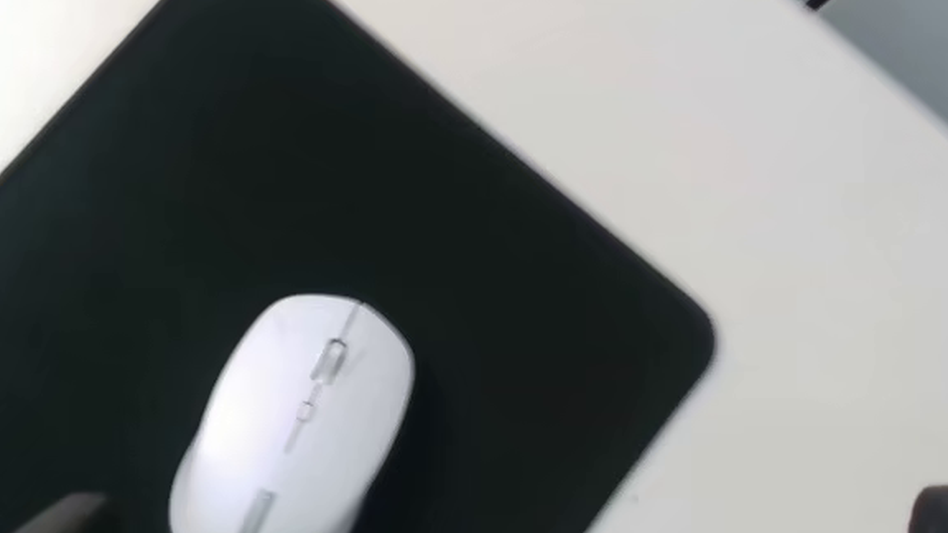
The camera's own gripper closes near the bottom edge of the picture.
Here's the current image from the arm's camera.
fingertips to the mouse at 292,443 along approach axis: 16.8 cm
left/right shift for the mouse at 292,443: left: 6.2 cm
